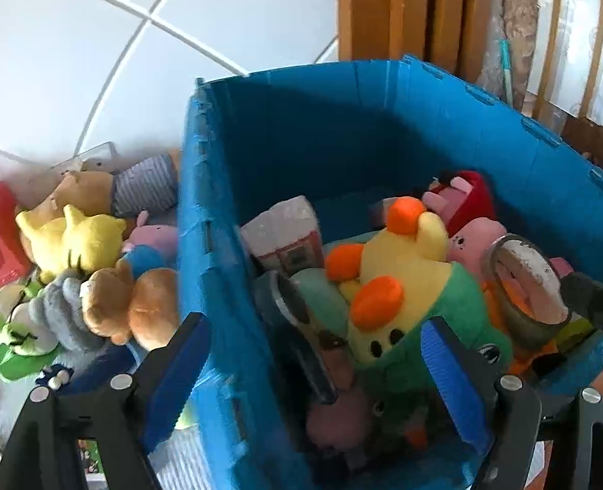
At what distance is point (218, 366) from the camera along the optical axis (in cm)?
12.9

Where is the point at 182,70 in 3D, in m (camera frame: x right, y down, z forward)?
(-0.274, -0.391, 0.596)

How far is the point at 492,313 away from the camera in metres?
0.211

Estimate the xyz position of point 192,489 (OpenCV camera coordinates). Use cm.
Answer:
(-14.5, 32.0, 30.1)

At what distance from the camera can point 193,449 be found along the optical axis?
0.341 m

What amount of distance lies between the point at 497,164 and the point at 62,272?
0.704 metres

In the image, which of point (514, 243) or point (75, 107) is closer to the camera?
point (514, 243)

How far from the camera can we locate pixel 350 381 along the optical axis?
0.247 m

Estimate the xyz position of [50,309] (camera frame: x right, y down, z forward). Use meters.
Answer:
(-0.403, 0.108, 0.379)

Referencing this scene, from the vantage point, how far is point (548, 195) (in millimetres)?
291

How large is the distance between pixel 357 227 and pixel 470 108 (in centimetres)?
30.5

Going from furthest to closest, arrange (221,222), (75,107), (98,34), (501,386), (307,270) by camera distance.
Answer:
(75,107), (98,34), (307,270), (221,222), (501,386)

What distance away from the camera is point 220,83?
18.13 inches

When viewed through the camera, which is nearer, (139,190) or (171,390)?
(171,390)

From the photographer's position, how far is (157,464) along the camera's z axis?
1.056 feet

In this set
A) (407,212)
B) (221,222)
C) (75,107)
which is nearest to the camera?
(221,222)

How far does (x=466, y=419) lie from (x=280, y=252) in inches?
10.98

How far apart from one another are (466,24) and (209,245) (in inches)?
36.78

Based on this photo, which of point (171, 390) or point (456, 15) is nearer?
point (171, 390)

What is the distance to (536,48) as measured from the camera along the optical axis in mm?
756

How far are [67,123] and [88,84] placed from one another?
10.3 centimetres

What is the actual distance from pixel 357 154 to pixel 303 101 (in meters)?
0.166

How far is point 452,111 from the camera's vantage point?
42.3cm
